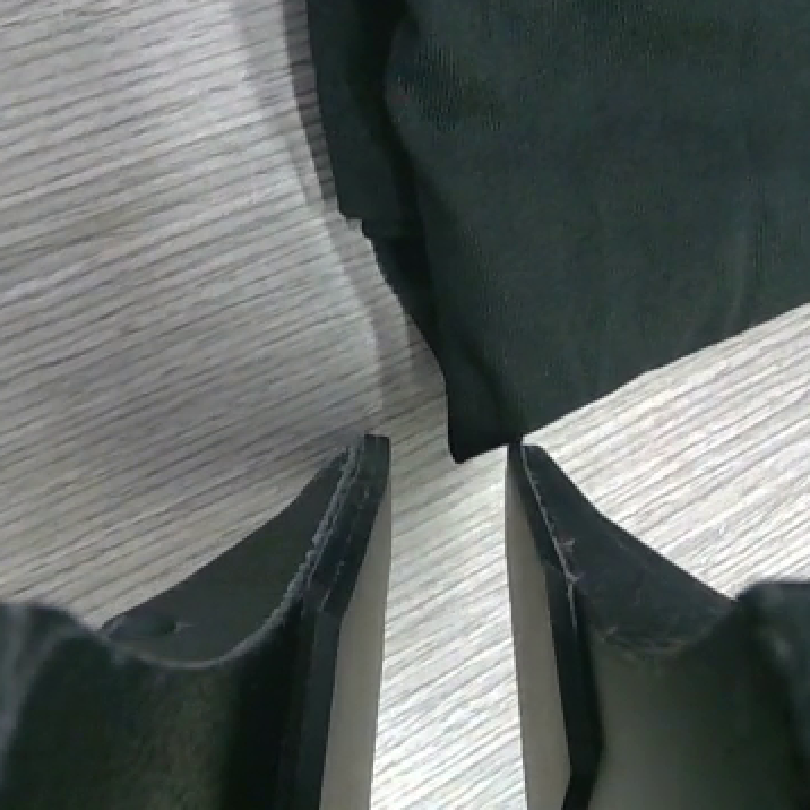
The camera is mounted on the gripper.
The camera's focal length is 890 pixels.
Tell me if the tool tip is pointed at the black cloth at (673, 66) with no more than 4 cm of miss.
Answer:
No.
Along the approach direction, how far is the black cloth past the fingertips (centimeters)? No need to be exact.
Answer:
5 cm.
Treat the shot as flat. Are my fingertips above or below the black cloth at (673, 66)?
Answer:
Below.
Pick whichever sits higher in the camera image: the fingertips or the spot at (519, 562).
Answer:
The fingertips.
